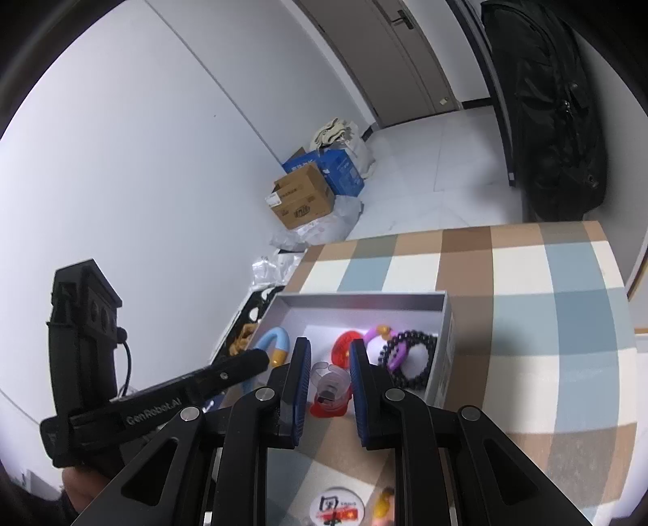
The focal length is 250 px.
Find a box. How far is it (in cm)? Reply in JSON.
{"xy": [300, 198], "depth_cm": 109.8}
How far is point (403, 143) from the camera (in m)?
1.650
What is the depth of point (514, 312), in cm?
17.7
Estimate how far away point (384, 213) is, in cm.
114.3
